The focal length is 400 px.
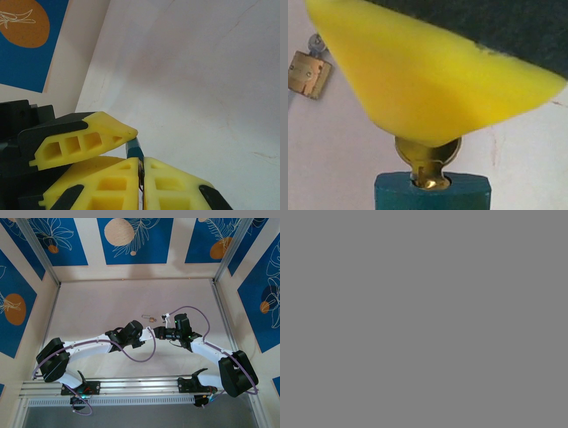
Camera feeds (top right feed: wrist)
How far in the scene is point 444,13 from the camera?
47mm

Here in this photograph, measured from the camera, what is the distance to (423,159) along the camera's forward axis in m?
0.085

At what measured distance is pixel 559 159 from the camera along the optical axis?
0.191 m

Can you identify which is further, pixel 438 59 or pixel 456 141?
pixel 456 141

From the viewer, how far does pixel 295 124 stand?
0.265 metres

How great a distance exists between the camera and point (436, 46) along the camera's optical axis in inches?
1.94

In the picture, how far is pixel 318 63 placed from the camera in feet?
0.832

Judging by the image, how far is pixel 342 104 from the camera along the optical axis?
253 millimetres

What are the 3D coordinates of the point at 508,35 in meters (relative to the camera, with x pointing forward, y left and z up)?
(0.048, -0.010, 0.008)

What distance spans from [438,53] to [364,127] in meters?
0.198

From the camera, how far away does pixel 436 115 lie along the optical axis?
6.2cm

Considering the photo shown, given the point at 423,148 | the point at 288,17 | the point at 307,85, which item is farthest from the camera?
the point at 288,17

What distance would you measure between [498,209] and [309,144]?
0.424ft

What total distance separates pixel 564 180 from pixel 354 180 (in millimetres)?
120

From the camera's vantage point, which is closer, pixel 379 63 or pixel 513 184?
pixel 379 63

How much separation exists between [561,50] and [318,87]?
22.5cm

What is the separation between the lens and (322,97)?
0.857 ft

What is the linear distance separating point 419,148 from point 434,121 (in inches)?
0.84

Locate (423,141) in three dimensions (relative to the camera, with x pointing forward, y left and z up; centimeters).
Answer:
(7.6, 0.1, -0.7)

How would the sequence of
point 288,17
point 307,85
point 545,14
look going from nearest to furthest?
1. point 545,14
2. point 307,85
3. point 288,17

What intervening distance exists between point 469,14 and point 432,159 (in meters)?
0.045

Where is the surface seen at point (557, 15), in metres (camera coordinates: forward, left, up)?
(0.046, -0.015, 0.010)

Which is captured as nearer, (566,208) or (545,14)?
(545,14)
